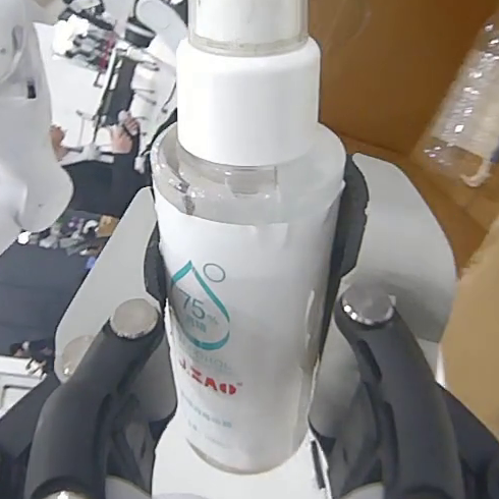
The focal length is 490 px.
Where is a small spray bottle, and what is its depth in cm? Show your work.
Location: (248, 168)
Endpoints: (152, 161), (344, 161)
Size in the image = 344 - 152 = 192 px
Actual size ~ 3.9 cm
Depth = focal length * actual size / size in the image = 490 * 3.9 / 192 = 10.0 cm
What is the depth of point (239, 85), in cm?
8.4
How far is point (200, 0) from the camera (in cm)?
8.3
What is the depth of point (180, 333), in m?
0.11
